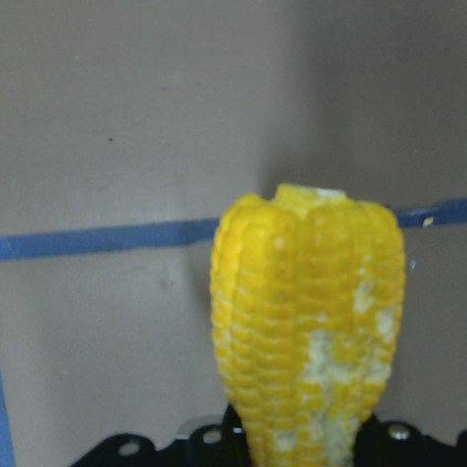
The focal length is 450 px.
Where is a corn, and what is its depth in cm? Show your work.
Position in the image: (307, 262)
Endpoints: (213, 325), (399, 325)
Size in pixels = 399 - 213 = 186 px
Actual size ≈ 4.7 cm
Distance = focal length × actual size / size in pixels = 450 × 4.7 / 186 = 11.4 cm
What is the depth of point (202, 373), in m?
0.20
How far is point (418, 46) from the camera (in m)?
0.17
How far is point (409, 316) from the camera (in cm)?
19.1
